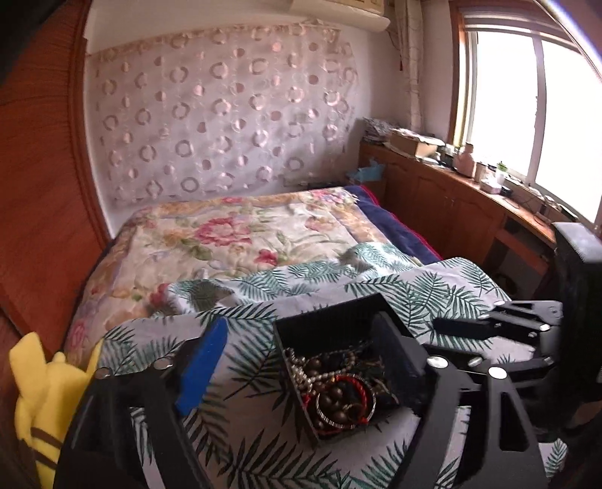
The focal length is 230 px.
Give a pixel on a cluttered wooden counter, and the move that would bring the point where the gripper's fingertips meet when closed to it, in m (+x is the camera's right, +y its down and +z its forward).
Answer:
[470,187], offset (0.998, -0.437, 0.920)

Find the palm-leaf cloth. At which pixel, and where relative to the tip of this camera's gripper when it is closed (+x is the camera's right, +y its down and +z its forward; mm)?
[240, 361], offset (-67, 84, 107)

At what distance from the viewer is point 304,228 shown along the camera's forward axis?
1034 mm

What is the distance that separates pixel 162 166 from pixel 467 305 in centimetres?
206.0

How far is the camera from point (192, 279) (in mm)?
726

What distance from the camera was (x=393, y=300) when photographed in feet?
1.04

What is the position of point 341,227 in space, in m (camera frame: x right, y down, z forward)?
(0.190, -0.133, 1.052)

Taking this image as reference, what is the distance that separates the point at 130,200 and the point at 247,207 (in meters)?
1.27

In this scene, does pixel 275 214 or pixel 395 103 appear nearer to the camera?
pixel 275 214

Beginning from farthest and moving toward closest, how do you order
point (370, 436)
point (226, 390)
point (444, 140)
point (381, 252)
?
point (444, 140), point (381, 252), point (226, 390), point (370, 436)

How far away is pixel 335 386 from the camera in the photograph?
196 mm

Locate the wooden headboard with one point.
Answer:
(38,169)

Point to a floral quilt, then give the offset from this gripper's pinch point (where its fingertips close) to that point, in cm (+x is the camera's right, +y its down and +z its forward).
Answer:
(233, 233), offset (-29.3, -13.3, 85.4)

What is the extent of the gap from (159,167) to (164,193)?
0.765ft

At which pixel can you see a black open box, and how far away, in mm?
[331,320], 239 mm

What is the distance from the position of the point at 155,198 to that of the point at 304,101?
1.51 metres

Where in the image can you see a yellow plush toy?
[38, 394]

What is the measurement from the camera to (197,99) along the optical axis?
135.3cm

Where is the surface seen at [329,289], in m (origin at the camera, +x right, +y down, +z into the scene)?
(0.041, 0.049, 0.334)

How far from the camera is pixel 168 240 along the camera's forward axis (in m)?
0.91

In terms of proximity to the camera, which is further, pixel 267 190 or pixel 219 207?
pixel 267 190

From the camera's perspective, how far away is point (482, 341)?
0.24 meters

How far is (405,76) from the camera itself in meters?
1.45
